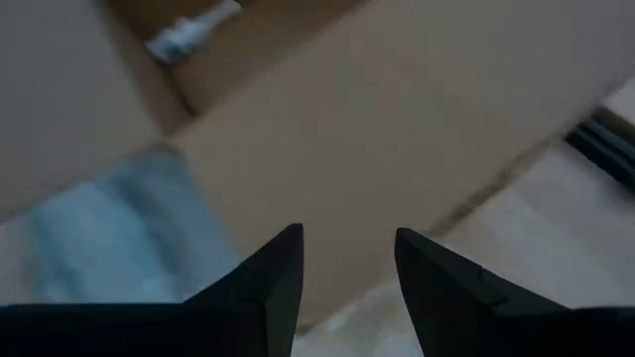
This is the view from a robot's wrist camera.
Question: How far is the spot at (296, 182) from where the picture was taken (cm)?
Answer: The spot at (296, 182) sits about 20.6 cm away.

Question: Is the spot at (91, 142) further back in the scene than the spot at (530, 186)? Answer yes or no.
Answer: No

Question: Is it more than 30 cm from the camera to the spot at (369, 205)? Answer yes or no.
Answer: No

Question: Give me the range from the camera to the spot at (317, 230). (Unit: cm)
Answer: The depth is 20.1 cm.

